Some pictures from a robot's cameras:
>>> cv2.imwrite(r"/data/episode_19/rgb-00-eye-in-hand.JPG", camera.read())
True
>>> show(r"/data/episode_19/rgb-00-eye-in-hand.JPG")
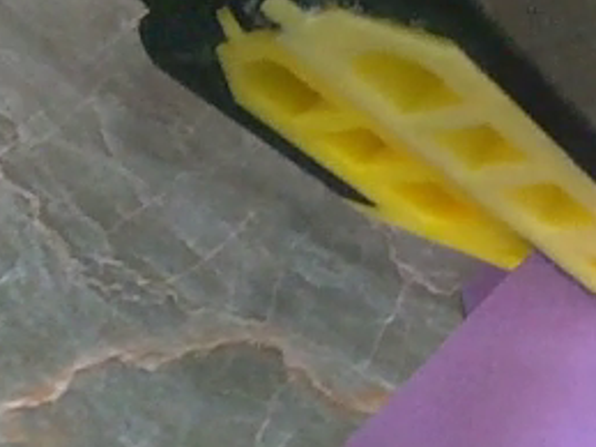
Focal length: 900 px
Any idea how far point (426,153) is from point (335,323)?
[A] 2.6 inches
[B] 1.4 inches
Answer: A
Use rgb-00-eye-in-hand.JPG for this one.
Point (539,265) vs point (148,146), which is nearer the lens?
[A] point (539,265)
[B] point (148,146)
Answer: A
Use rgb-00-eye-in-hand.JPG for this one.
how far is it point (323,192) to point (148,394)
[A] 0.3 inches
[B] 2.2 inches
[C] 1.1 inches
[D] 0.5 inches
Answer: B
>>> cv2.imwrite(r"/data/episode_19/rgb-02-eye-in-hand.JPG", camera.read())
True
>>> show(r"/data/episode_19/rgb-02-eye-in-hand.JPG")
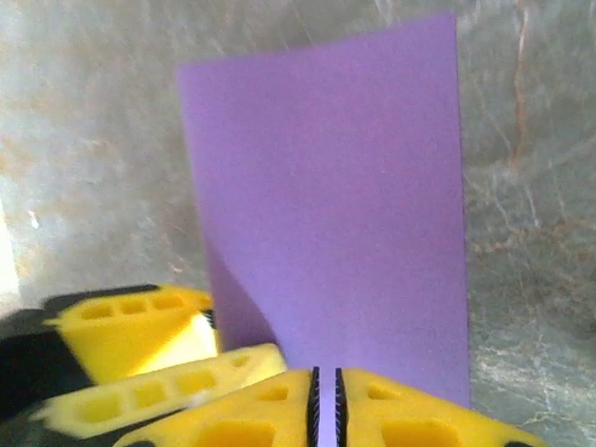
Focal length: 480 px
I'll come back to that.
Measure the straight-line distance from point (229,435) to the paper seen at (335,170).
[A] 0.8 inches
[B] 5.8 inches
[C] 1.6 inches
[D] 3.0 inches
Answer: D
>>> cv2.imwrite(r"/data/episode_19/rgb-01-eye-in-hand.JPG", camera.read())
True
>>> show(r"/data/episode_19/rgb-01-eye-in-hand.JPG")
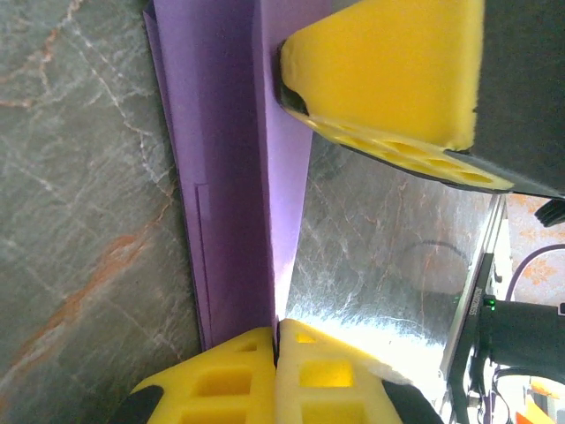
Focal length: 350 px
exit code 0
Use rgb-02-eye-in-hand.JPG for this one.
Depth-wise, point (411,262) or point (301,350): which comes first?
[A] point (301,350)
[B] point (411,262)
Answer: B
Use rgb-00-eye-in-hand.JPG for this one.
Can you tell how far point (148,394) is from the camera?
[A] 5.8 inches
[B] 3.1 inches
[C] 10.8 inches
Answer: A
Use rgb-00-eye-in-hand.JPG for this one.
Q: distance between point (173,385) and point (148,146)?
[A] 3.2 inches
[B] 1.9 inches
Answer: B
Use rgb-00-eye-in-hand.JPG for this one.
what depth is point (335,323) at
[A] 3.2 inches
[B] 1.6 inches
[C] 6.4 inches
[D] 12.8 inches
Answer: C
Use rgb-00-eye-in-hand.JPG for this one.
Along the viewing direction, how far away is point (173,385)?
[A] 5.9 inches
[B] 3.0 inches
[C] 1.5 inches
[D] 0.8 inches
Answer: A
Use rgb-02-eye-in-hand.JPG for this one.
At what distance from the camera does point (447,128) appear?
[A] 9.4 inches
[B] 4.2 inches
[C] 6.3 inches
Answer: B
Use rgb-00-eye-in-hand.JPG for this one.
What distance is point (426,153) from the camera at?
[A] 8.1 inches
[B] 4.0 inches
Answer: B
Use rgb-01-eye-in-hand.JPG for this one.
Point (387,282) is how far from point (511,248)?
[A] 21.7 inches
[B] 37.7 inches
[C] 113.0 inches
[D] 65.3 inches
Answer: A
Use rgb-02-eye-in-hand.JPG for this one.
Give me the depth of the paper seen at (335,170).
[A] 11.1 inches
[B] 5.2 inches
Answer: B
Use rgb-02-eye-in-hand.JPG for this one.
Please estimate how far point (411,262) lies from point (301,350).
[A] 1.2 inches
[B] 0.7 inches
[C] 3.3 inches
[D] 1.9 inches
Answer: D
